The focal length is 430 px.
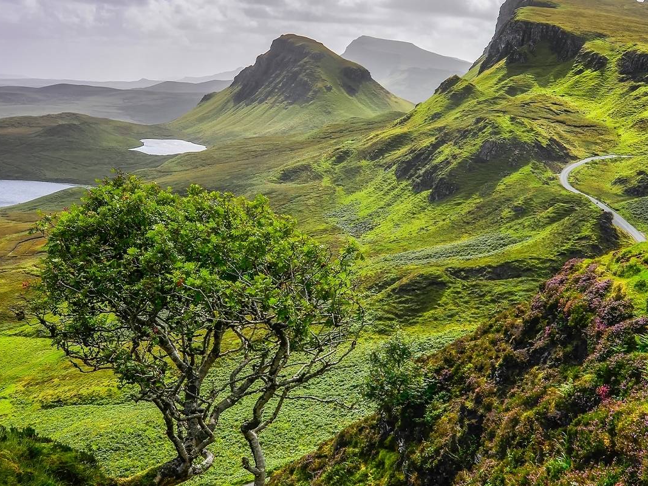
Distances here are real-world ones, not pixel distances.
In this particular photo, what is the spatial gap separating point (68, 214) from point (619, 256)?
95.5 ft

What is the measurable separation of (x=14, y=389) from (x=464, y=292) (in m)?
70.7

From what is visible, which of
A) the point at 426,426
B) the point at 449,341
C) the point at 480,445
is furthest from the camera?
the point at 449,341

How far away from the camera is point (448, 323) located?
2262 inches

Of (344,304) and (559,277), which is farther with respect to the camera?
(559,277)

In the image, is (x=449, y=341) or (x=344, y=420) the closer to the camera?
(x=344, y=420)

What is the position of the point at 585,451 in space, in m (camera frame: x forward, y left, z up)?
(13.66, -8.64, -6.87)

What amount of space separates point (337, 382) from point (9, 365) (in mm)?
64491

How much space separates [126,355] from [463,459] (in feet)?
52.1

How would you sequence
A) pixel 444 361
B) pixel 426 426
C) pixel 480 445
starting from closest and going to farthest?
pixel 480 445, pixel 426 426, pixel 444 361

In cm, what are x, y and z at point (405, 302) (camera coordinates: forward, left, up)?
(6545, -1260, -921)

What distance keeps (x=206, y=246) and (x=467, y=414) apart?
621 inches

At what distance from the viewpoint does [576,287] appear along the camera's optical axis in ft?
77.1

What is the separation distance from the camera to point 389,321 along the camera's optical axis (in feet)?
203

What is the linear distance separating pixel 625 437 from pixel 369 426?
59.7 feet

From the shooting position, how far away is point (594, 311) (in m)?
20.3

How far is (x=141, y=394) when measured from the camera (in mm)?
19329

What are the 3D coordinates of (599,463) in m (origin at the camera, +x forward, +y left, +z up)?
(12.83, -8.54, -6.84)

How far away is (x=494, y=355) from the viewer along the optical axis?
2551cm

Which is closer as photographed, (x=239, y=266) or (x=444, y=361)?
(x=239, y=266)

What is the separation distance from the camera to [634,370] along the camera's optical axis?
1520cm

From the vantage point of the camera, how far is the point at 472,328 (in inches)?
2053

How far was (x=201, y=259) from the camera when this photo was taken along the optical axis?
20.2 m
